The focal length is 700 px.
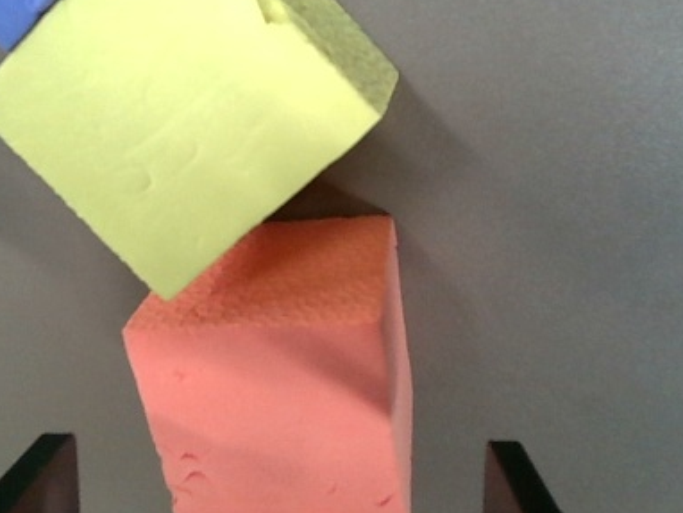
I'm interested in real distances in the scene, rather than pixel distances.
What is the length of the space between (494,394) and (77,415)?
0.468 ft

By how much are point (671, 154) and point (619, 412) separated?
0.082 metres

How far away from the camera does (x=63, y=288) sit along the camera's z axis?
0.730ft

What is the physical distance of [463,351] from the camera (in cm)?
21.5

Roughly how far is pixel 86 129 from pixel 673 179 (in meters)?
0.148

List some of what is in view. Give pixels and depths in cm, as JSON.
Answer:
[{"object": "orange block", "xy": [276, 403], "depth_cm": 15.7}, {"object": "yellow block", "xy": [179, 90], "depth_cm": 13.0}]

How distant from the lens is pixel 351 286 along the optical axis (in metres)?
0.161

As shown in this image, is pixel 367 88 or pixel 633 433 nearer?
pixel 367 88

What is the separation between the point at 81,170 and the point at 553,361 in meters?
0.147

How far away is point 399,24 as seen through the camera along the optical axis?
0.176 meters

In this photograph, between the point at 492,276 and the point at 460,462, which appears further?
the point at 460,462

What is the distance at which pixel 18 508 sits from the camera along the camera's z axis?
0.124m

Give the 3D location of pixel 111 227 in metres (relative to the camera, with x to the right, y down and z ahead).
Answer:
(-0.048, -0.006, 0.144)

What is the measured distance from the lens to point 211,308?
0.159m

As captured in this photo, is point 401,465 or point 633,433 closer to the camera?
point 401,465

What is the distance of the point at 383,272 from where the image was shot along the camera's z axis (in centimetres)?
16.6

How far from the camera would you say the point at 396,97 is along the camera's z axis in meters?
0.184

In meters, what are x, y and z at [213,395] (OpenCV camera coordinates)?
(-0.029, 0.031, 0.159)
